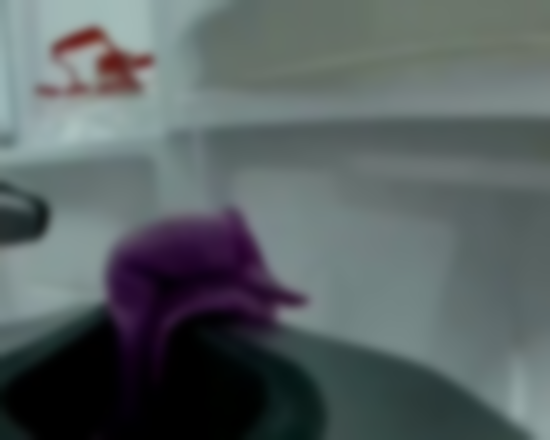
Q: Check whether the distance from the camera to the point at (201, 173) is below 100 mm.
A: no
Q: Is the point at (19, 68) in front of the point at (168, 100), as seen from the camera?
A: no
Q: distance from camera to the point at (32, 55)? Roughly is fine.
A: 469 mm
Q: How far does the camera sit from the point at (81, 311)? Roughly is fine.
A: 83 mm
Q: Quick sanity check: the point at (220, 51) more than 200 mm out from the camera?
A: no
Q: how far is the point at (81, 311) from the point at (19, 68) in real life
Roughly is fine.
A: 791 mm
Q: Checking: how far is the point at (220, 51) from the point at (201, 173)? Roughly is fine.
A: 107 mm
